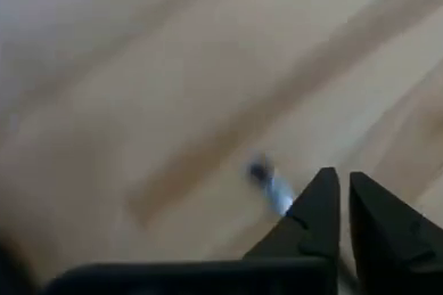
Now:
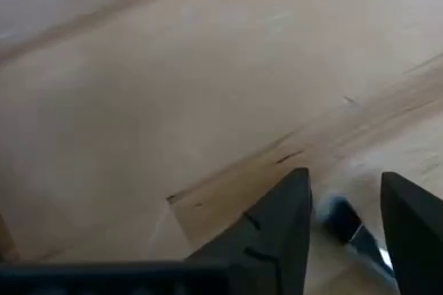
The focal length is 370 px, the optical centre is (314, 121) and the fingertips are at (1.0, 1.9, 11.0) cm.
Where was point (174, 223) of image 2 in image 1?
[129, 211]
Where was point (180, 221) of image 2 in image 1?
[133, 208]
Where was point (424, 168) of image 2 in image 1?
[310, 129]
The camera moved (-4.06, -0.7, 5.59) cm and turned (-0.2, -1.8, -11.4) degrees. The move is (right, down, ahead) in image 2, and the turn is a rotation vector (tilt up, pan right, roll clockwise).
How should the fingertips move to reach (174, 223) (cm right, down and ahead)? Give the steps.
In image 1: (129, 211)
Lens distortion: small
With the camera's turn undone = (129, 211) rotated by (0.2, 1.8, 11.4) degrees = (130, 172)
Disparity in y = 172 - 223 = -51 px
Pixels from centre = 172 - 121 = 51 px
Depth = (focal length × move down - pixels from centre × move ahead) / disparity = (370 × (-0.7) - 51 × 5.59) / (-51) = (-259 - 285.09) / (-51) = -544.09 / (-51) = 10.7 cm
Right of the camera = (x - centre x) × depth / focal length = (174 - 314) × 10.7 / 370 = -4.0 cm
Down from the camera = (y - centre y) × depth / focal length = (223 - 121) × 10.7 / 370 = 2.9 cm
Offset = (right, down, depth) - fingertips = (-4.0, 2.9, 10.7) - (1.0, 1.9, 11.0) = (-5.0, 1.0, -0.3) cm
Is that point where the fingertips would close? no
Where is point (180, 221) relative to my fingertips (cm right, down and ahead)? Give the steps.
In image 1: (133, 208)
Lens distortion: small
With the camera's turn undone = (133, 208) rotated by (0.2, 1.8, 11.4) degrees = (134, 170)
Disparity in y = 170 - 221 = -51 px
Pixels from centre = 170 - 121 = 49 px
Depth = (focal length × move down - pixels from centre × move ahead) / disparity = (370 × (-0.7) - 49 × 5.59) / (-51) = (-259 - 273.91) / (-51) = -532.91 / (-51) = 10.4 cm
Right of the camera = (x - centre x) × depth / focal length = (180 - 314) × 10.4 / 370 = -3.8 cm
Down from the camera = (y - centre y) × depth / focal length = (221 - 121) × 10.4 / 370 = 2.8 cm
Offset = (right, down, depth) - fingertips = (-3.8, 2.8, 10.4) - (1.0, 1.9, 11.0) = (-4.8, 0.9, -0.6) cm
Is that point where the fingertips would close? maybe
